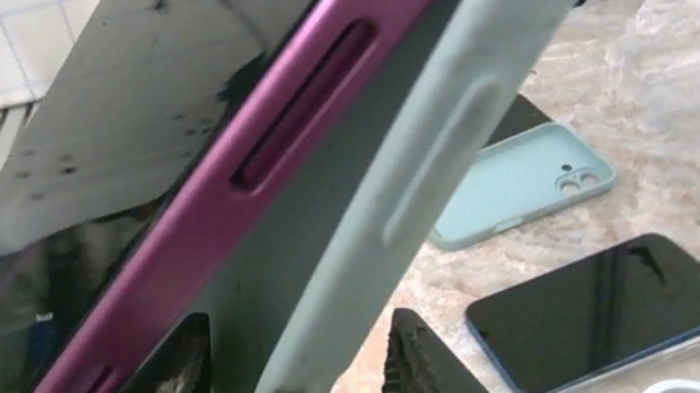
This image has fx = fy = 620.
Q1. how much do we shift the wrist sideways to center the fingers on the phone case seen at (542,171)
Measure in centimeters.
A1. right: 18.9

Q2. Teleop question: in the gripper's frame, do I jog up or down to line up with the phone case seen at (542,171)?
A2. down

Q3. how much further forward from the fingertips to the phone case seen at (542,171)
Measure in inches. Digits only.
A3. 13.4

